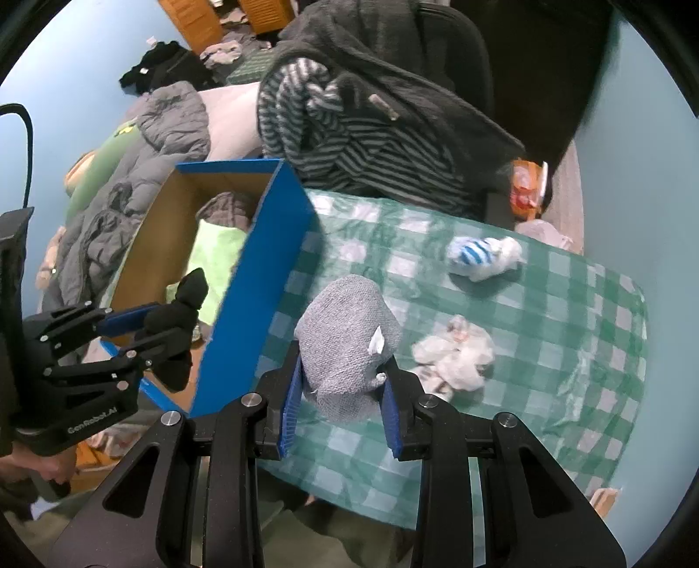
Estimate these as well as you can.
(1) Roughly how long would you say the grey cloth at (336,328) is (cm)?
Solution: ~6.0cm
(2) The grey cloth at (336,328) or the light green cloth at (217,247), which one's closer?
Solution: the grey cloth
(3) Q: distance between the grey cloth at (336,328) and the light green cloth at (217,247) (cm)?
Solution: ~28.8cm
